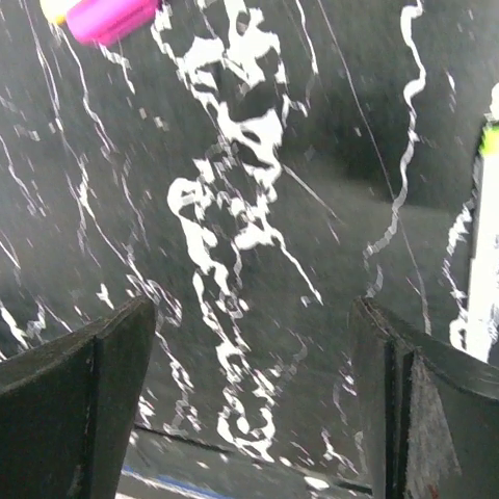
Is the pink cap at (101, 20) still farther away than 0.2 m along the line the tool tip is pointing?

no

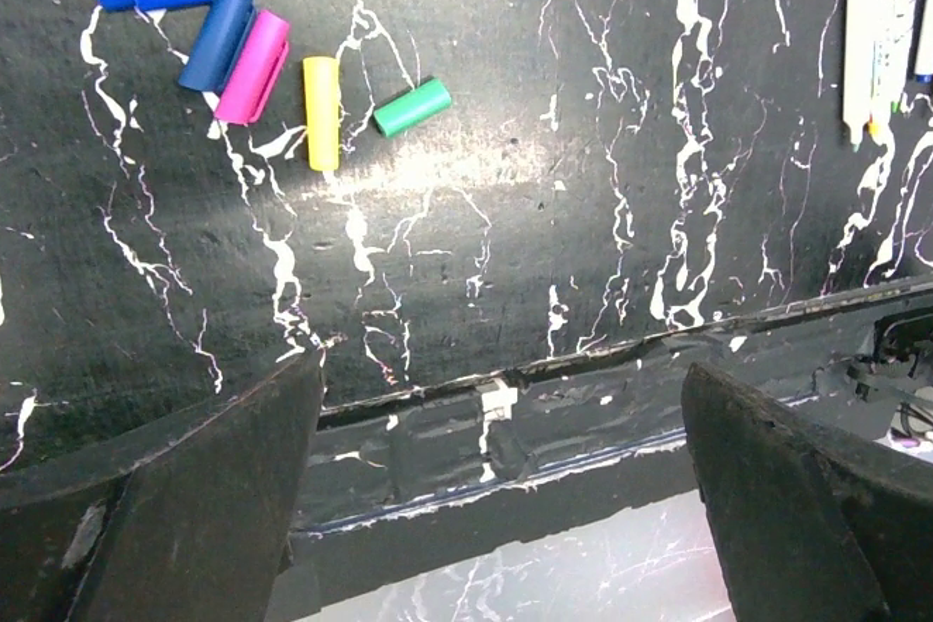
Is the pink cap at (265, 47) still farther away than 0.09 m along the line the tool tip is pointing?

yes

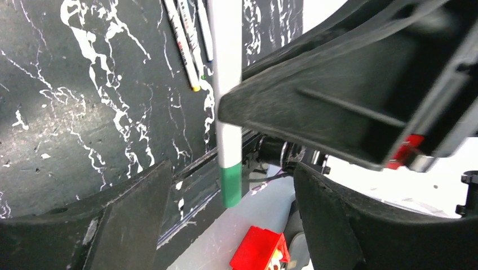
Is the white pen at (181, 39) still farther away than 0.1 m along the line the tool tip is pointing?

yes

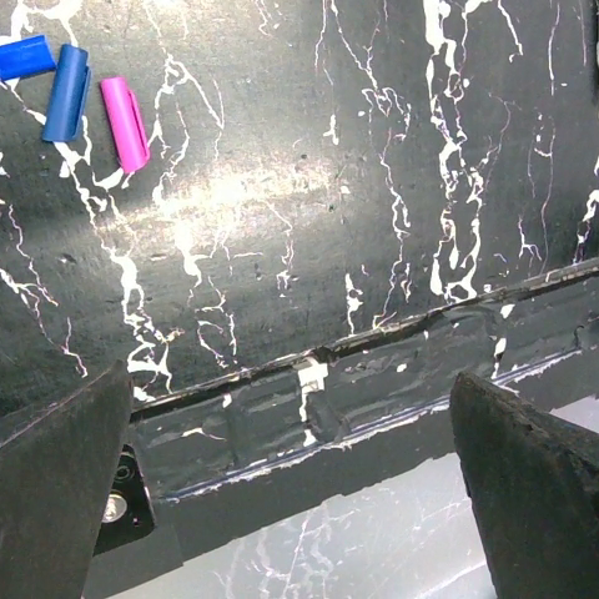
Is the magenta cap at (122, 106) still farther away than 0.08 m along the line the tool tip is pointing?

yes

